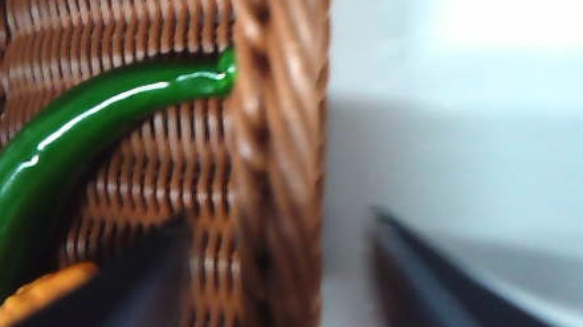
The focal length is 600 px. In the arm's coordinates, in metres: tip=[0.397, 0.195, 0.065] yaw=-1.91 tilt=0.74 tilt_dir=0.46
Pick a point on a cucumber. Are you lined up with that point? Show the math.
Cucumber: pixel (47, 176)
Where the gripper would land if it went straight down: (360, 215)
Offset right in the image ~ -0.084 m
Offset up in the image ~ 0.010 m
Image right, in the arm's axes = (cos(yaw), sin(yaw)) = (cos(-1.91), sin(-1.91)) = (-0.333, -0.943)
Image up, in the arm's axes = (-sin(yaw), cos(yaw)) = (0.943, -0.333)
Move = offset right * image right + offset up * image up = -0.084 * (-0.333, -0.943) + 0.010 * (0.943, -0.333) = (0.037, 0.076) m
Target = tip + move = (0.397, 0.195) + (0.037, 0.076) = (0.434, 0.271) m
Length of the move = sqrt(0.037**2 + 0.076**2) = 0.085 m
Lined up (within 0.02 m)? 0.085 >= 0.02, so no
